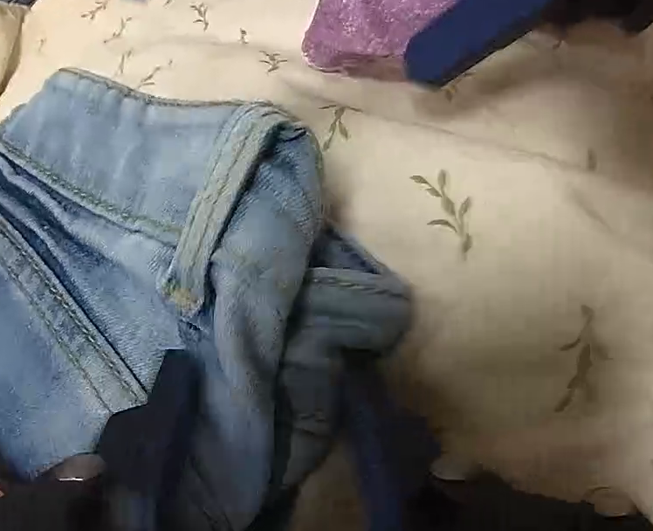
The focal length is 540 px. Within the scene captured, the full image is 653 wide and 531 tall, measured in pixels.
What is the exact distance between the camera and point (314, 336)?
0.419ft

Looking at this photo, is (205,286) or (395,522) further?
(205,286)

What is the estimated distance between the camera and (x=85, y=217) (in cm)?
14.9

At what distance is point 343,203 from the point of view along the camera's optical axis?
0.15 meters

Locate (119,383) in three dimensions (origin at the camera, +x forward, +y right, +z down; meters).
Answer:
(0.128, -0.052, 0.031)

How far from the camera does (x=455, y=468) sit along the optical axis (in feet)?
0.27

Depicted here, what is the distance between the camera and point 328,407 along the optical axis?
0.397 ft

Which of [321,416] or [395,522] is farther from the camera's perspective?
[321,416]

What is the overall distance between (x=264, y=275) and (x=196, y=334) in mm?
22

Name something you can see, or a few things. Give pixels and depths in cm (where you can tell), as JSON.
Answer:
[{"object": "cream leaf-print cloth", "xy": [505, 261]}, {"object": "light blue jeans", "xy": [103, 278], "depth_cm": 14.1}]

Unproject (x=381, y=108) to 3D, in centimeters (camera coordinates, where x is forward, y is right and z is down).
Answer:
(16.8, 1.8, -5.0)

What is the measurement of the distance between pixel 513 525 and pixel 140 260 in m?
0.11

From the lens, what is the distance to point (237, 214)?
0.13 m

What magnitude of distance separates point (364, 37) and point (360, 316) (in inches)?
4.20

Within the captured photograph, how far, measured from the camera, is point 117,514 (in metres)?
0.07

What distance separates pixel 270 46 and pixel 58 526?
202 mm

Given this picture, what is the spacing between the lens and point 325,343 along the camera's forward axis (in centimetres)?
12.7
